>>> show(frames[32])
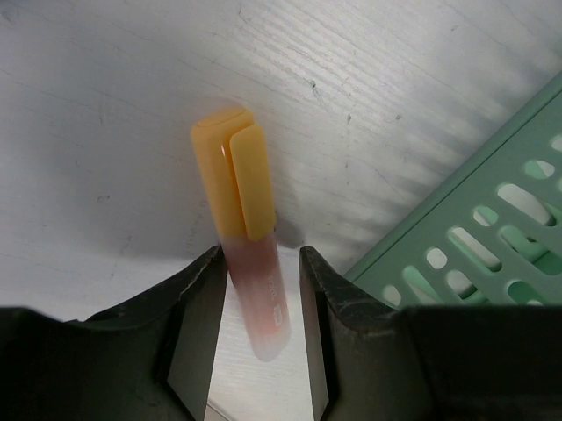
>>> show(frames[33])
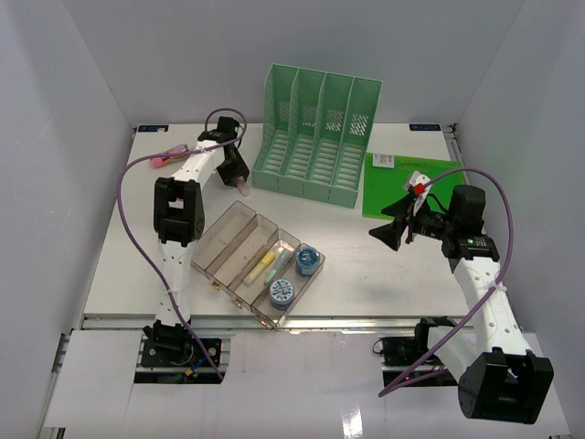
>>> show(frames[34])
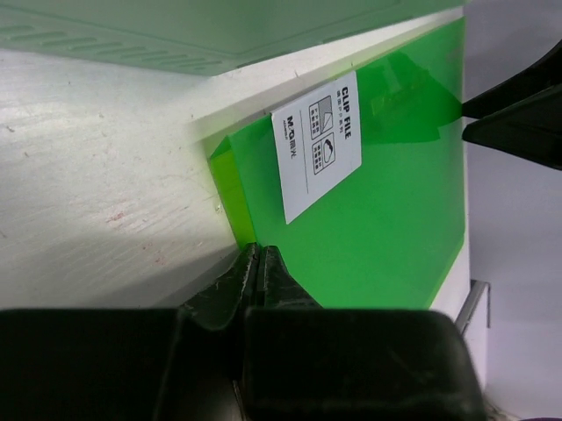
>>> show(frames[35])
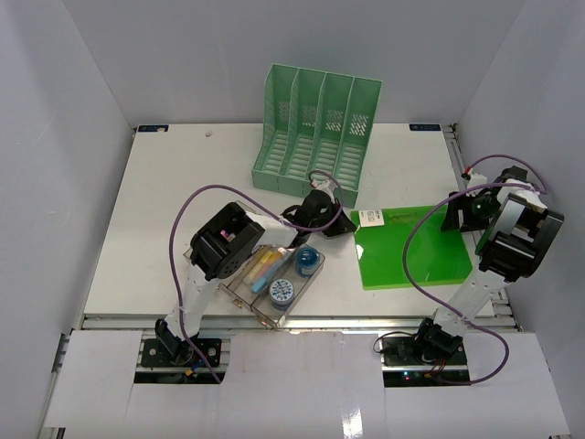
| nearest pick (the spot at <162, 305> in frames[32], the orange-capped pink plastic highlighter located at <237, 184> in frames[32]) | The spot at <162, 305> in frames[32]. |
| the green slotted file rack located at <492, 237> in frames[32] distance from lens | 125 millimeters. |
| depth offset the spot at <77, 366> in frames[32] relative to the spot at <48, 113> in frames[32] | -65 millimeters. |
